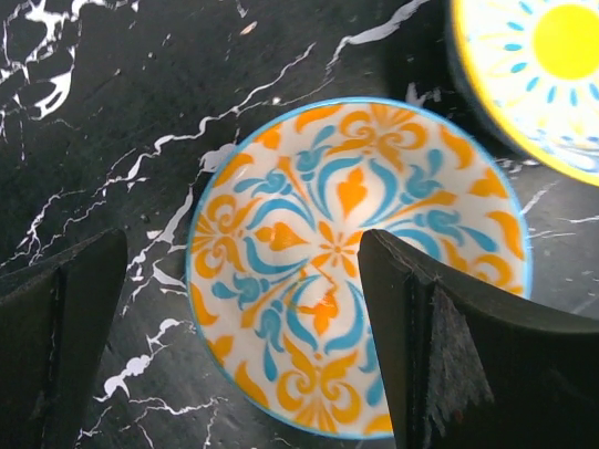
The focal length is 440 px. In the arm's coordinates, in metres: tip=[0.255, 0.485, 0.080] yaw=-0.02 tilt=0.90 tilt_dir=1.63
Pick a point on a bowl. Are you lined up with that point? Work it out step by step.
Bowl: pixel (340, 167)
Spot straight below the gripper: (253, 228)
Gap right in the picture: about 0.037 m
Gap up in the picture: about 0.026 m
Picture right, in the arm's axes = (cos(yaw), sin(yaw)) = (cos(-0.02), sin(-0.02)) = (1.000, -0.020)
Picture up, in the arm's axes = (-sin(yaw), cos(yaw)) = (0.020, 1.000)
Move = gap right * picture right + gap up * picture up = 0.037 * (1.000, -0.020) + 0.026 * (0.020, 1.000) = (0.038, 0.025) m
Target = tip + move = (0.255, 0.485) + (0.038, 0.025) = (0.293, 0.510) m
Distance to move = sqrt(0.038^2 + 0.025^2) = 0.045 m
Lined up (within 0.02 m)? 0.045 >= 0.02, so no
